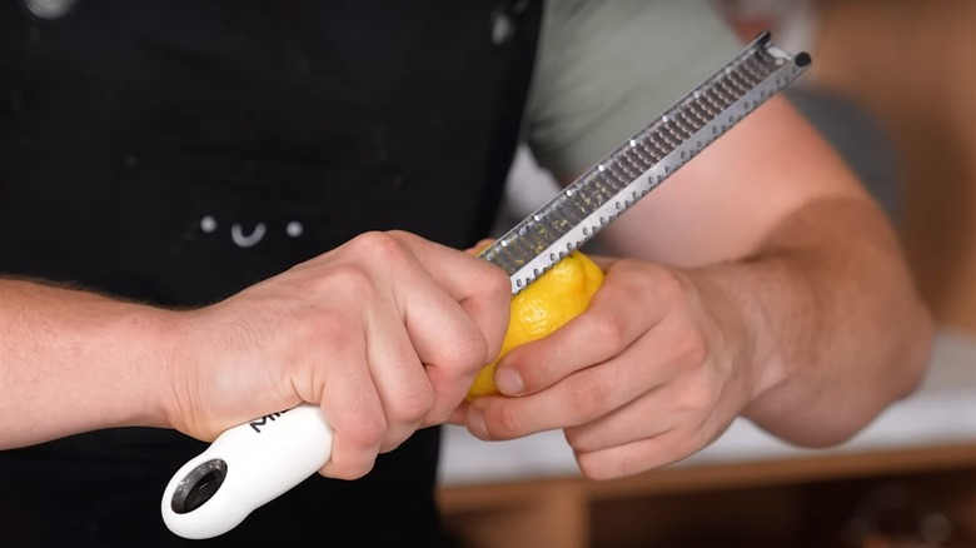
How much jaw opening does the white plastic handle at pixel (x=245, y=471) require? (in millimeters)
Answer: 30
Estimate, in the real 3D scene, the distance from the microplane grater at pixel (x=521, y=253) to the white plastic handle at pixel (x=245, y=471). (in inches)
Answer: 6.3
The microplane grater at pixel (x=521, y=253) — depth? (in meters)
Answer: 0.833
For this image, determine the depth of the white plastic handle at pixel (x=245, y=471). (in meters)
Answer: 0.741
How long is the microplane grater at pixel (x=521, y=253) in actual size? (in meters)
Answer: 0.323
